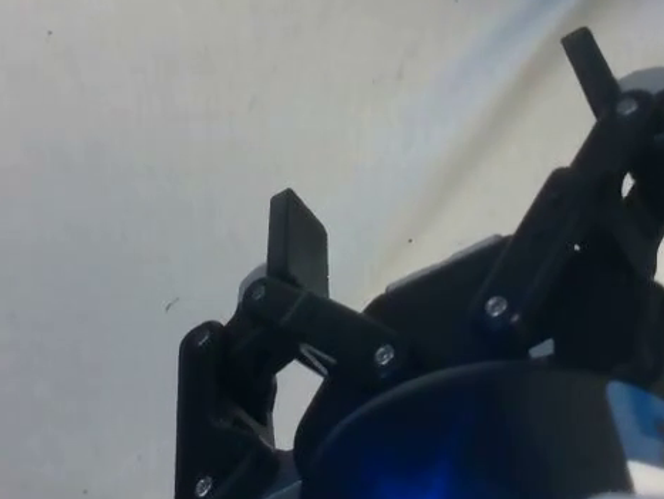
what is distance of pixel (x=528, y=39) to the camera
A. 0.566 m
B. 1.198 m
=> A.
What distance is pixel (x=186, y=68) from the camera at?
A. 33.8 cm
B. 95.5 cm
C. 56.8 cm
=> C.
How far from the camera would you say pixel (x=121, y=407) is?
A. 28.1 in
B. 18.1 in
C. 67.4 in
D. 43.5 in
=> A.
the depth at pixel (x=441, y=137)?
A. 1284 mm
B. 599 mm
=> B.
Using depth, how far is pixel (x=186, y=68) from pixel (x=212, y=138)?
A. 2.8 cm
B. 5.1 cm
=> B.
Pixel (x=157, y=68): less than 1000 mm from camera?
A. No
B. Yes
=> B.
